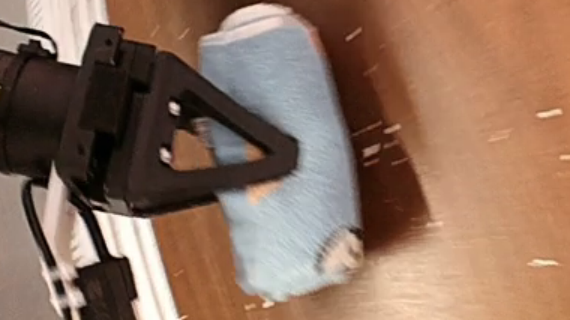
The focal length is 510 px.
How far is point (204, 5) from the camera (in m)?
0.34
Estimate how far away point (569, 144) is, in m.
0.21
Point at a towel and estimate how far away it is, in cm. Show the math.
Location: (296, 226)
Endpoints: (262, 5), (302, 294)
Size in pixels = √((302 - 262)² + (294 - 5)²) = 292 px
Physical size ≈ 13.9 cm
Depth = focal length × physical size / size in pixels = 510 × 13.9 / 292 = 24.3 cm
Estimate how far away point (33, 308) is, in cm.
45.8
